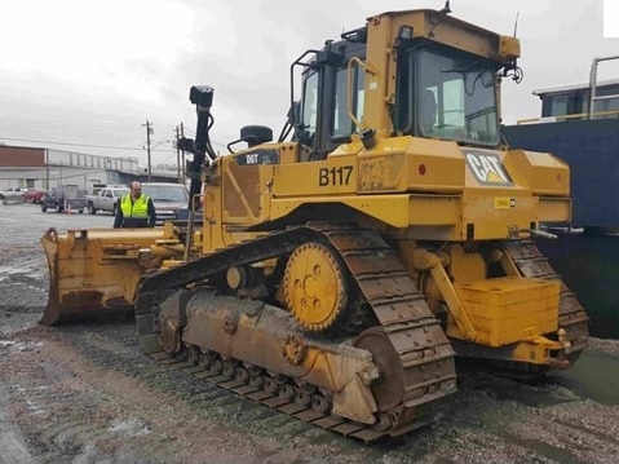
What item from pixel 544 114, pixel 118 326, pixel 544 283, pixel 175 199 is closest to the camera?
pixel 544 283

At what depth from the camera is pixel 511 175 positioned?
16.3 ft

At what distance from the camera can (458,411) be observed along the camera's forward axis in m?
4.89

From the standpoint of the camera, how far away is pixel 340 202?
14.8ft

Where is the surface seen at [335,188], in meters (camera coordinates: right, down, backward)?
(0.19, -0.33, -4.58)

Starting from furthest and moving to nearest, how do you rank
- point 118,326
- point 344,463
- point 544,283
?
point 118,326 > point 544,283 > point 344,463

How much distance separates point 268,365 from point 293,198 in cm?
143

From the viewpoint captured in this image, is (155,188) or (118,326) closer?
(118,326)

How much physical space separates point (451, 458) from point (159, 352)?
3695mm

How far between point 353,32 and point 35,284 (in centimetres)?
854

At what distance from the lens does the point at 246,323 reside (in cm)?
555

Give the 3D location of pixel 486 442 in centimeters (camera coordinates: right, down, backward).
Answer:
(125, 148, -427)

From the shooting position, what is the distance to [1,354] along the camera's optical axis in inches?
265

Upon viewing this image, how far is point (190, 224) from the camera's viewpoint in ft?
23.3

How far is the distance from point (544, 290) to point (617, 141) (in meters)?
3.33

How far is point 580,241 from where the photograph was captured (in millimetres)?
7505

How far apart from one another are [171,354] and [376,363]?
10.1 feet

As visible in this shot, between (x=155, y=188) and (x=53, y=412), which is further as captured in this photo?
(x=155, y=188)

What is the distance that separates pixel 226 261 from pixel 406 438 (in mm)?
2424

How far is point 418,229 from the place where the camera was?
444 centimetres

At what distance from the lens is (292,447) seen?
4.27m

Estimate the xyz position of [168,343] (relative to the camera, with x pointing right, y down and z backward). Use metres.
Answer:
(-1.49, 1.18, -6.59)

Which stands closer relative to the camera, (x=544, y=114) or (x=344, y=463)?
(x=344, y=463)
